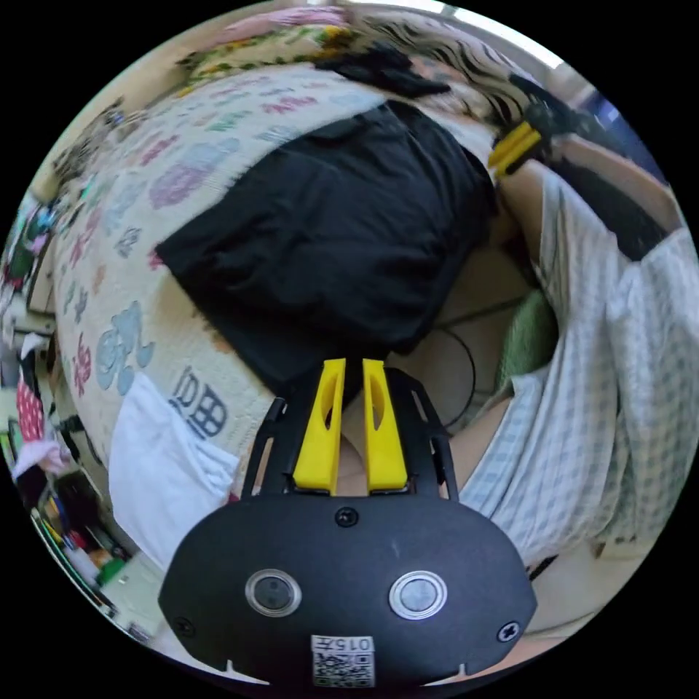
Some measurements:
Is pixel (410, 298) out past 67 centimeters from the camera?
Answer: no
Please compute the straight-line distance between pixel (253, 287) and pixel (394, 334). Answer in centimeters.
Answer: 19.0 centimeters
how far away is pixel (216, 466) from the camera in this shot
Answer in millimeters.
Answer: 200 millimeters
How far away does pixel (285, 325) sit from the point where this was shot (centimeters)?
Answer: 24.3 centimeters
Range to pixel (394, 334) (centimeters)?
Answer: 27.2 centimeters
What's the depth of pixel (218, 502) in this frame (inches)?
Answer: 6.9 inches
